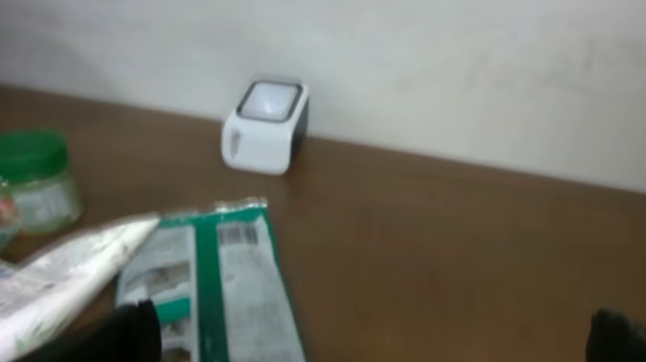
Should the TCP slide left or right to align with the teal packet located at (203,267)? -> left
Sideways move to line up with the green-lidded jar, please. (Unit: centimetres) -> left: 30.2 centimeters
Does the barcode located at (237,233) appear on the right-hand side relative to the gripper? True or false? -> false
Is the barcode located at (237,233) still farther away than 18 centimeters along the line the tool tip is pointing? True or false? -> true
How much more forward travel do the fingers need to be level with the green-lidded jar? (Unit: centimetres) -> 27.7 centimeters
